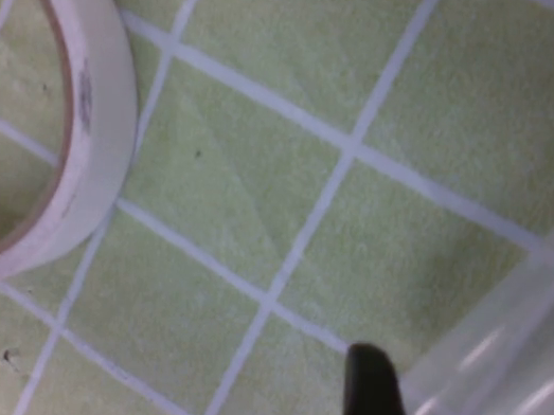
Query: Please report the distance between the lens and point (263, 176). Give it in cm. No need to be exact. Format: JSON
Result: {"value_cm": 15}
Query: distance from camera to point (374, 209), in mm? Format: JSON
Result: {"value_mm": 143}
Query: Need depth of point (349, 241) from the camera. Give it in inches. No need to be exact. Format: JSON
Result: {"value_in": 6}
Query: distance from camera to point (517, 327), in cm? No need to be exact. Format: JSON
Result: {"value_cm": 14}
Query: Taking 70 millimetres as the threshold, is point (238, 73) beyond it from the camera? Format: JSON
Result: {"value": true}
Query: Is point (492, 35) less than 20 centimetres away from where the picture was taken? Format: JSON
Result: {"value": true}
